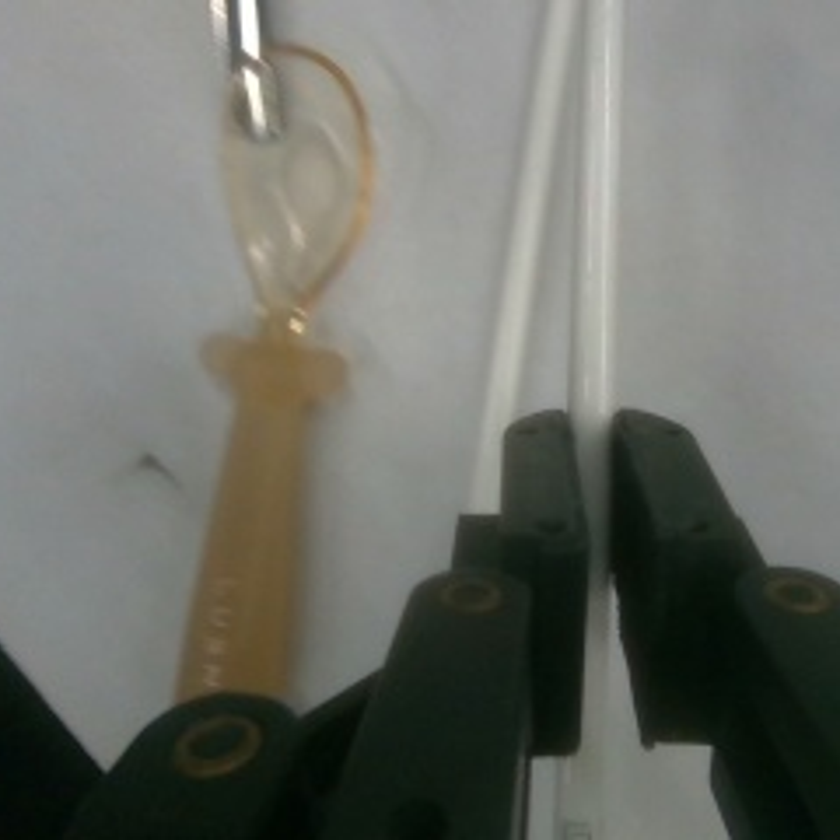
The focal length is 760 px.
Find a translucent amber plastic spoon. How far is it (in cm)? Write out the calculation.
Pixel: (299, 169)
Endpoints: (215, 370), (340, 381)
Span in pixels = √((340 - 215)² + (381 - 370)²) = 125 px
True span ≈ 2.3 cm
Distance from the camera = focal length · true span / span in pixels = 760 · 2.3 / 125 = 14.0 cm
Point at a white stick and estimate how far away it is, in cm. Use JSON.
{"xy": [544, 124], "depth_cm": 14.8}
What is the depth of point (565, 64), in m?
0.147
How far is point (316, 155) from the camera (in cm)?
14.5
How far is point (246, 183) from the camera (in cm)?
14.5
